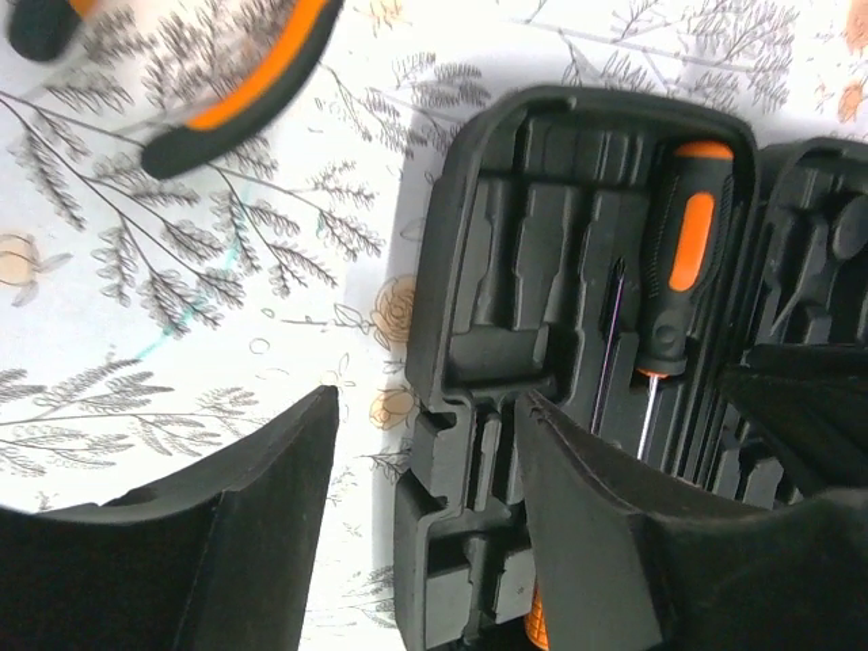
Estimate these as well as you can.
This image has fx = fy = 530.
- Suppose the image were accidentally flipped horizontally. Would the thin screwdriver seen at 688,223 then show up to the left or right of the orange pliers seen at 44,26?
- Left.
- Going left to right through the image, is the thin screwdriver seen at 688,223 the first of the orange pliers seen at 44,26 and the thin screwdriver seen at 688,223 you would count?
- No.
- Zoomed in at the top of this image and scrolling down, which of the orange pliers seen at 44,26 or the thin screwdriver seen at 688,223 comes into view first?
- The orange pliers.
